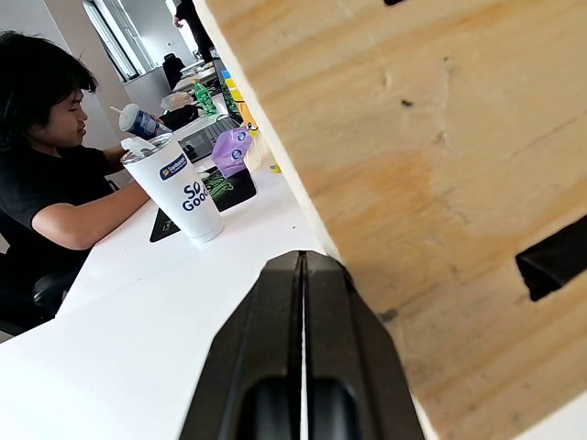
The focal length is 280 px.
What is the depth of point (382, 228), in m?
0.086
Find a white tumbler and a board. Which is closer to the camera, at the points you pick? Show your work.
White tumbler: pixel (161, 169), depth ≈ 41.0 cm
Board: pixel (423, 123), depth ≈ 8.4 cm
Depths: 8.4 < 41.0
Closer to the camera: board
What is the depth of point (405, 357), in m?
0.090
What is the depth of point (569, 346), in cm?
9.4
